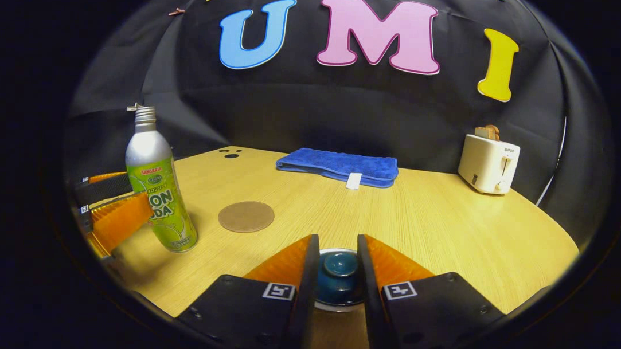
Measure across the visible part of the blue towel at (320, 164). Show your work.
Physical size ≈ 37.0 cm
Edge pixels: (277, 160), (397, 173)
Size in the image = √((397 − 277)² + (173 − 160)²) = 121 px
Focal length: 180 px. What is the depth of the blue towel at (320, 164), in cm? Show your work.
Distance = focal length × physical size ÷ size in the image = 180 × 37.0 ÷ 121 = 55.0 cm
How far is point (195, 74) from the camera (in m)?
0.564
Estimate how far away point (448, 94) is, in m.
0.486
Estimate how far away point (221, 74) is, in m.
0.563
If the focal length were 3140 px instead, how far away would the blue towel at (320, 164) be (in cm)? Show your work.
Distance = focal length × physical size ÷ size in the image = 3140 × 37.0 ÷ 121 = 960.2 cm
